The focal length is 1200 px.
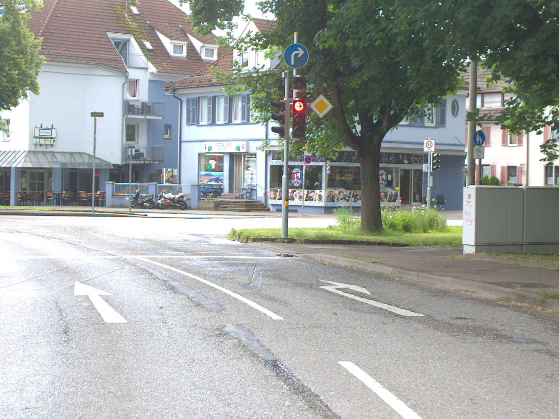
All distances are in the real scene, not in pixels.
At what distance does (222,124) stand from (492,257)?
5051cm

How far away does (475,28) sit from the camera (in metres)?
19.2

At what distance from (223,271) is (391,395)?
10.8m

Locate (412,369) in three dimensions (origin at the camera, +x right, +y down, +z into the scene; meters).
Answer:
(1.06, 1.27, 9.57)

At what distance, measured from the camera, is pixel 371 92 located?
1199 inches

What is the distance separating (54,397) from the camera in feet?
28.0

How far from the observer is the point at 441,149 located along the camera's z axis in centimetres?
6013

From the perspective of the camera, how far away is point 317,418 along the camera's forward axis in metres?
7.75

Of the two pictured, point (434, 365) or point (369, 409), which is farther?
point (434, 365)

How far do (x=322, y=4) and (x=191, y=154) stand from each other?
39112 mm

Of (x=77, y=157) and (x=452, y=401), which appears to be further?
(x=77, y=157)

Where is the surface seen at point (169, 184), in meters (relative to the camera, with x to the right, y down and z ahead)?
(-6.26, -1.43, 68.08)

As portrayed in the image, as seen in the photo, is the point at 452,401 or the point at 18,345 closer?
the point at 452,401

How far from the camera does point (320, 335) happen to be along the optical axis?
11.6 metres

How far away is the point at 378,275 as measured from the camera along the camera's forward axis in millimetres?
19121

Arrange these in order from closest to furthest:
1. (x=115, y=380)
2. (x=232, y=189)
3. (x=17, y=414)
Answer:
(x=17, y=414), (x=115, y=380), (x=232, y=189)

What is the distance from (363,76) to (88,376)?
22.7 metres

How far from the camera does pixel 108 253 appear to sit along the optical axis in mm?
23049

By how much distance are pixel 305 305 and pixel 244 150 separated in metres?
55.1

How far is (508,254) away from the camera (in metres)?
21.8

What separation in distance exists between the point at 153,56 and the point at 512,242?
192ft

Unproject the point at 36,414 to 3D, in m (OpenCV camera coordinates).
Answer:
(-1.59, 1.33, 7.79)

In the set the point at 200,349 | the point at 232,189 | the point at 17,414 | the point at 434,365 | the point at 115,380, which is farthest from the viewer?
the point at 232,189
